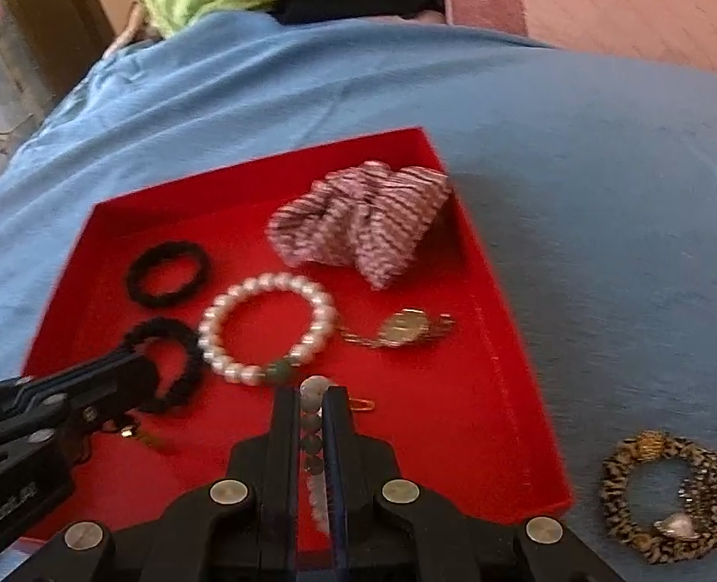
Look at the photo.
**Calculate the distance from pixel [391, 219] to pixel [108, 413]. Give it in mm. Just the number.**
153

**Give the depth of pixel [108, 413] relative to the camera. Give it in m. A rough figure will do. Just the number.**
0.14

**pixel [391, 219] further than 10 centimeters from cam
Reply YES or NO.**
YES.

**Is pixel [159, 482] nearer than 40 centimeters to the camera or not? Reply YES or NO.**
YES.

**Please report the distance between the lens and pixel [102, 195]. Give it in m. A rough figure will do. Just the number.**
0.36

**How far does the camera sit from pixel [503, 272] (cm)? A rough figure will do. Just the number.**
24

